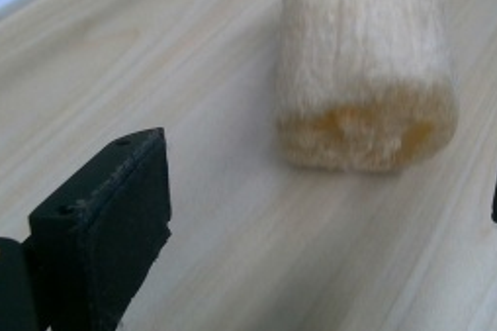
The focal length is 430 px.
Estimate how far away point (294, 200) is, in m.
0.16
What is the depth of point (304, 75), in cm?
12.4
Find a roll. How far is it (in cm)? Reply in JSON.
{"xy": [364, 46], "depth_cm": 12.1}
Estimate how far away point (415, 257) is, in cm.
15.2
